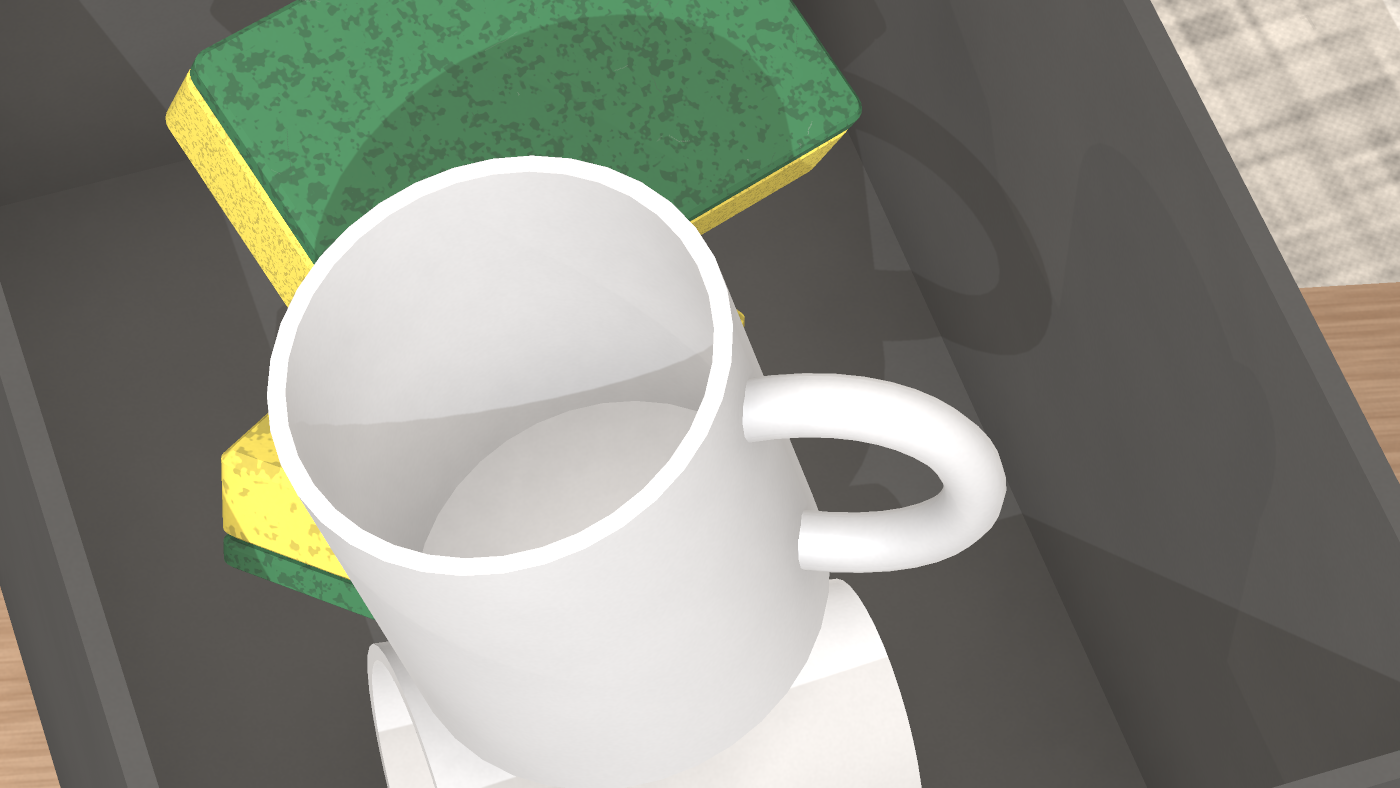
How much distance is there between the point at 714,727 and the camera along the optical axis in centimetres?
73.7

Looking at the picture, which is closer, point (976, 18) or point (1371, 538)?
point (1371, 538)

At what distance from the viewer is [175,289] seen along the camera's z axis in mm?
916

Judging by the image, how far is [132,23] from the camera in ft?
2.936

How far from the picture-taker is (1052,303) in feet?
2.731

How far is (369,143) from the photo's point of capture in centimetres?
78.9

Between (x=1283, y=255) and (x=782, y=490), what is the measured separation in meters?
0.241

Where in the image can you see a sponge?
(500,88)

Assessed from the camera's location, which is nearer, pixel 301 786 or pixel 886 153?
pixel 301 786

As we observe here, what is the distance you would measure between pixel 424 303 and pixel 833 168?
0.714ft

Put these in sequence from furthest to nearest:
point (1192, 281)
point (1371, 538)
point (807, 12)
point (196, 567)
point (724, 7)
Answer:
point (807, 12)
point (196, 567)
point (724, 7)
point (1192, 281)
point (1371, 538)

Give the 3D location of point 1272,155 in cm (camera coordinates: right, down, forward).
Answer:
(12.1, -5.0, 94.7)

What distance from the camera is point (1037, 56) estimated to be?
80.2 centimetres

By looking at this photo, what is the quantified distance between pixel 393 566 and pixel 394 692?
14.2 centimetres

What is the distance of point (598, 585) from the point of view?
687mm

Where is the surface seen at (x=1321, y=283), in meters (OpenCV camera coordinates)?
(0.128, -0.023, 0.928)

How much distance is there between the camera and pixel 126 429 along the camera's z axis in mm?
896

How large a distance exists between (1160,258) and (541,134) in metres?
0.115
